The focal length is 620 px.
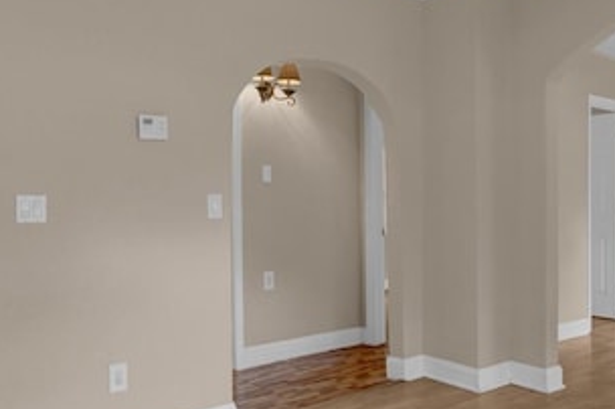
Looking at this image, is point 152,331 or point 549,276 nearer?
point 152,331

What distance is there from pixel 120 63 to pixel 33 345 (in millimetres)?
1401

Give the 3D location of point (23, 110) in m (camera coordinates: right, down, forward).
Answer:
(-1.28, -0.42, 2.87)

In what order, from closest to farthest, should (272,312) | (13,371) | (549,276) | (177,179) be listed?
(13,371), (177,179), (549,276), (272,312)

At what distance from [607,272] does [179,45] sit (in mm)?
5283

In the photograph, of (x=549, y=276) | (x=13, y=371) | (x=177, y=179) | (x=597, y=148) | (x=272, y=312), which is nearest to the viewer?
(x=13, y=371)

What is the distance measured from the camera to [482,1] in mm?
4166

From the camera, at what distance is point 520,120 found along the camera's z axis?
4.20 m

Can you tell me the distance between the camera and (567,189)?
5714mm

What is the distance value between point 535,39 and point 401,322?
2157mm

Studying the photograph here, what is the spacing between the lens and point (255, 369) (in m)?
4.82

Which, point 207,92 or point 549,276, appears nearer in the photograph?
point 207,92

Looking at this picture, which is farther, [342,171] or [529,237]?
[342,171]

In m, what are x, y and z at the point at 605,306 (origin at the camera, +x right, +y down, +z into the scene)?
(3.25, 1.11, 6.56)

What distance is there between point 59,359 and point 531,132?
3.17 m

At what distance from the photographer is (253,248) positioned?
498 centimetres

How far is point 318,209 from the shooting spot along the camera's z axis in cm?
536

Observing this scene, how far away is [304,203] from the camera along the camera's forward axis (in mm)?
5273

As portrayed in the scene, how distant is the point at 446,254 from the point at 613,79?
3.24 m

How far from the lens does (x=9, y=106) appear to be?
2828 millimetres

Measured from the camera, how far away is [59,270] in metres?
2.93

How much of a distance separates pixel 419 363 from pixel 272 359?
1.26 metres

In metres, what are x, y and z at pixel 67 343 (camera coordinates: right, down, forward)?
(-1.12, 0.65, 2.94)
